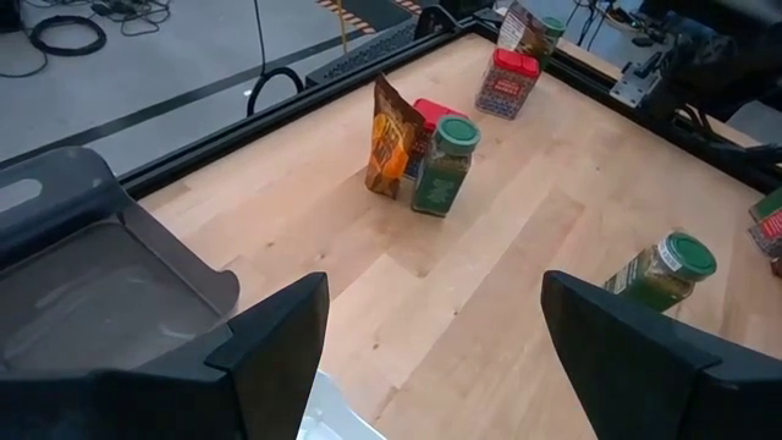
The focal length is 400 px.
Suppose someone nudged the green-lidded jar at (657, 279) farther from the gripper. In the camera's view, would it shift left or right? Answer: Right
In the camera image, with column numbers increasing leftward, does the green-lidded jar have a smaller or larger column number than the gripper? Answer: Smaller
